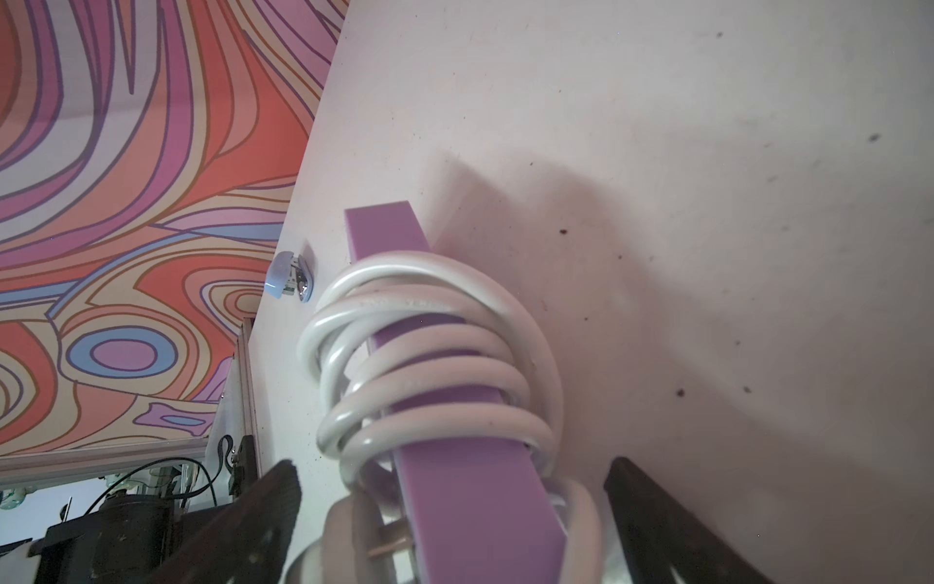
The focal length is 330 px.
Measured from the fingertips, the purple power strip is 3.1 cm away.
